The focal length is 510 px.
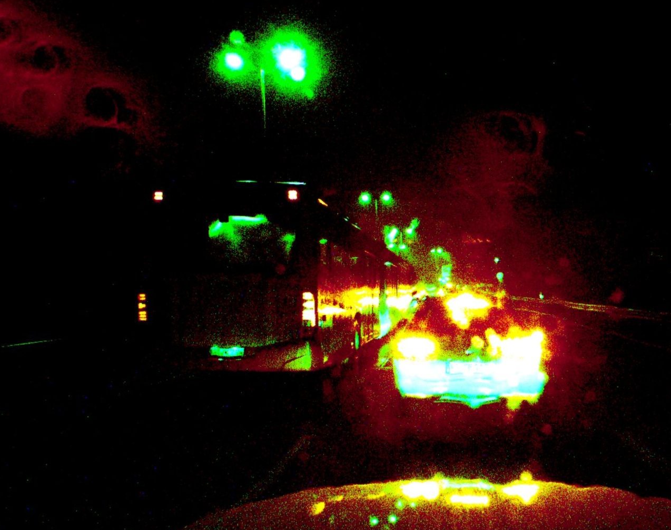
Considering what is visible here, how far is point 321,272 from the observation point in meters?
7.55

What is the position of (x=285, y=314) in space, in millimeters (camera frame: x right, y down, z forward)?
(-684, 673, 7386)

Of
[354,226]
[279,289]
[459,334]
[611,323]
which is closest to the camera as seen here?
[459,334]

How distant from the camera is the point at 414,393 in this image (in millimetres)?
5193

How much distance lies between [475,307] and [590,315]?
64.0ft

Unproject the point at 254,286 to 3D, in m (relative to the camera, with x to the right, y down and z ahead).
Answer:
(-1.09, 0.30, 7.48)

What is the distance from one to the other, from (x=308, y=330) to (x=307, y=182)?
2.05 meters

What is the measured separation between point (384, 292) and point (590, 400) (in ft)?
28.7

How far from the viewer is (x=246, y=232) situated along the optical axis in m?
7.53

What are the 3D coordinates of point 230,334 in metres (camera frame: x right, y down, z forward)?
(-1.42, 0.95, 7.54)

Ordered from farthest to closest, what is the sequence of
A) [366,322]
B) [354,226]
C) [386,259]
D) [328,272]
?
[386,259] > [366,322] > [354,226] > [328,272]

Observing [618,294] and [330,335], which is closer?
[330,335]

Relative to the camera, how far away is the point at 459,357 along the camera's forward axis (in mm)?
5380

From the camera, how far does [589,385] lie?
23.6 feet

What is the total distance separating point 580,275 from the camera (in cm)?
3476

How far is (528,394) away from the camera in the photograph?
518 cm

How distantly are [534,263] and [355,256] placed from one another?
53.4 metres

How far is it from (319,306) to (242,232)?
56.9 inches

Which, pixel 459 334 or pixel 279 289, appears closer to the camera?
pixel 459 334

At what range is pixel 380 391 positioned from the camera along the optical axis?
7.56 metres

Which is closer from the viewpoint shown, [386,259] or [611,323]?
[386,259]

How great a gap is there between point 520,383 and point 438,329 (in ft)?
3.50

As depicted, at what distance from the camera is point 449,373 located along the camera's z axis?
5.36 meters
